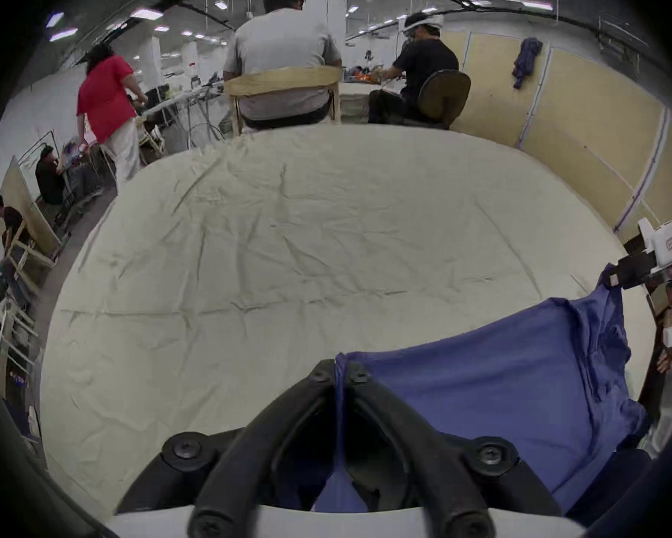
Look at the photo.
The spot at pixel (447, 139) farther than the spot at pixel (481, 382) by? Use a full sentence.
The spot at pixel (447, 139) is farther from the camera than the spot at pixel (481, 382) by 0.485 m.
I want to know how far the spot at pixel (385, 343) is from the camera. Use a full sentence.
Relative to the camera, the spot at pixel (385, 343) sits at a depth of 0.220 m.
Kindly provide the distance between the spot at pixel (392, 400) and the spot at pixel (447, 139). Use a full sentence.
Measured in 3D, the distance from the spot at pixel (392, 400) to the spot at pixel (447, 139) is 0.903 m.
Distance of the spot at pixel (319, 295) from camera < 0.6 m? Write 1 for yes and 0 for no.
1
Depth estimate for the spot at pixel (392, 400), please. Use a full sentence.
In this image, the depth of the spot at pixel (392, 400) is roughly 0.072 m.
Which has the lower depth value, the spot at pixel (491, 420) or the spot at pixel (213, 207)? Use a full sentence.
Looking at the spot at pixel (491, 420) and the spot at pixel (213, 207), the camera sits closer to the spot at pixel (491, 420).
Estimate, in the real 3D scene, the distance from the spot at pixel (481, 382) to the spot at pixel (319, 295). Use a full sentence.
A straight line from the spot at pixel (481, 382) to the spot at pixel (319, 295) would be 0.212 m long.
